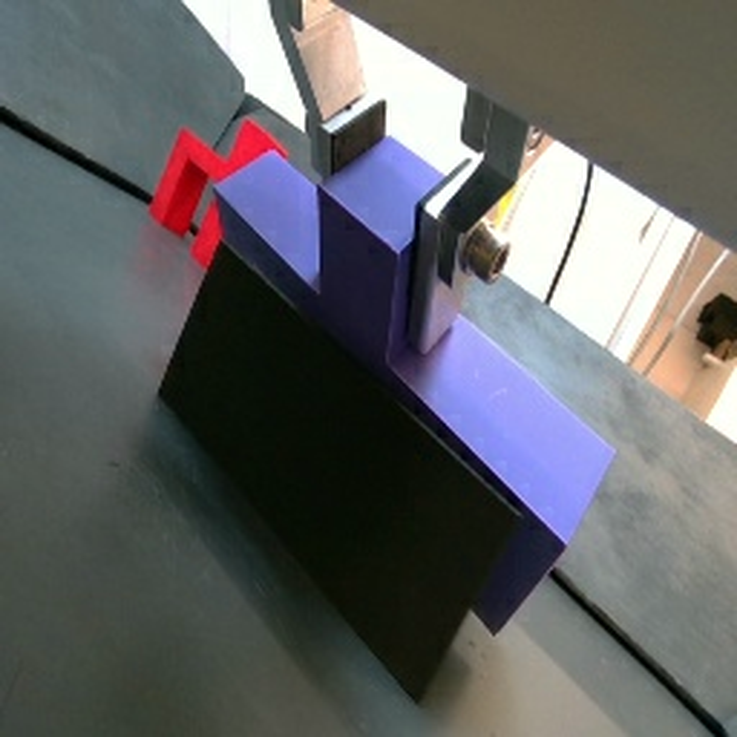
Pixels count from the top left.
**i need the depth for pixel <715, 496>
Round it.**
0.36 metres

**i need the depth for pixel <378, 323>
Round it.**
0.13 metres

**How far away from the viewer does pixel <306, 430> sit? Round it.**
0.14 metres

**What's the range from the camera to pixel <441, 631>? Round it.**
0.12 metres

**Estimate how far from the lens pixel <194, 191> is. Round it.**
0.42 metres

